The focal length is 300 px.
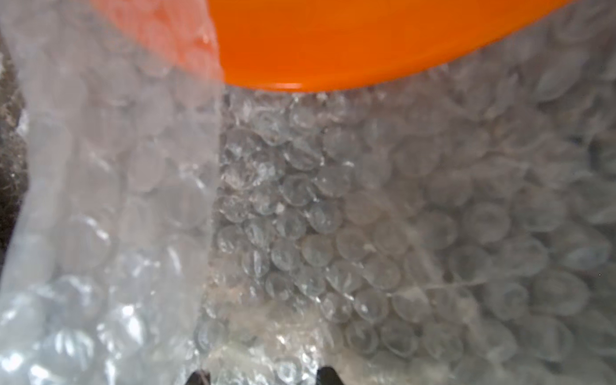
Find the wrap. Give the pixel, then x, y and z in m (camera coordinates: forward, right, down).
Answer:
[437, 228], at (0.084, 0.033, 0.009)

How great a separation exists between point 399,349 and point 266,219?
0.189ft

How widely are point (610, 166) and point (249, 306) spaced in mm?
100

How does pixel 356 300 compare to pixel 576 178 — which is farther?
pixel 356 300

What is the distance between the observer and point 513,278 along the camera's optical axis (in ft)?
0.276

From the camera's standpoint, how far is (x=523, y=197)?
0.078 m

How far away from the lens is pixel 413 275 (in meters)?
0.089

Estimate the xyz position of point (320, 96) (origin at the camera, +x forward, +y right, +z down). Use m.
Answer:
(0.080, 0.002, -0.023)

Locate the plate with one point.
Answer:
[367, 21]

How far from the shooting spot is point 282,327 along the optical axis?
0.105 m

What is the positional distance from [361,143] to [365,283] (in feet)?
0.131

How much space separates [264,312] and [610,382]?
9.5 centimetres

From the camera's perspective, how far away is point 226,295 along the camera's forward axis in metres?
0.107

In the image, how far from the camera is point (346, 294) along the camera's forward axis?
96 millimetres

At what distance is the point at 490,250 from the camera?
0.272 feet

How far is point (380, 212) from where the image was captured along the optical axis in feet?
0.282

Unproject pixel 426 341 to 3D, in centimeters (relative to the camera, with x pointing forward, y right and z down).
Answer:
(9.5, 3.5, 4.3)

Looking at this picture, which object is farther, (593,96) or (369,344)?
(369,344)
